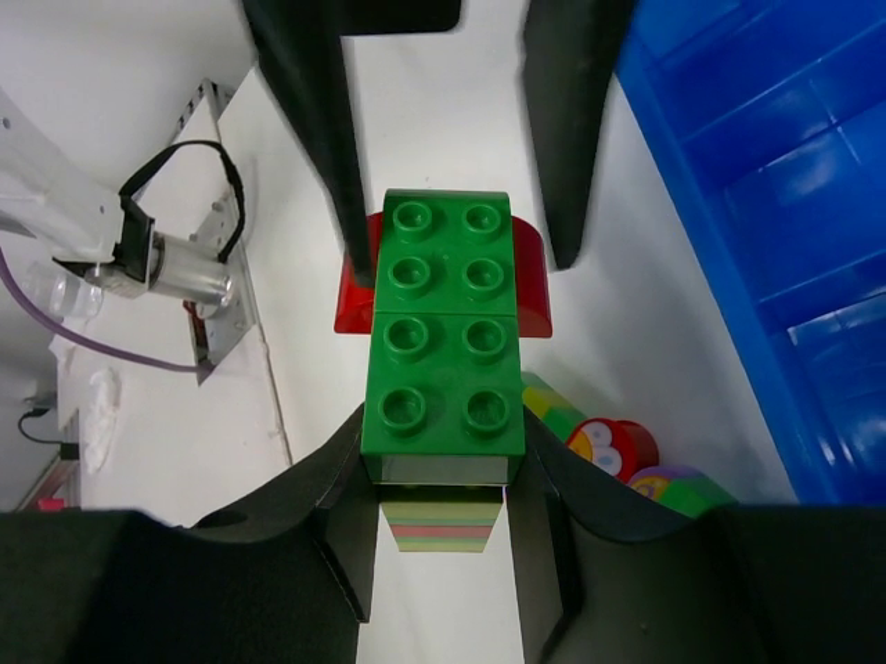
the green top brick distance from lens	115 millimeters
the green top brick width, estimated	31 millimeters
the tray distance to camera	266 millimeters
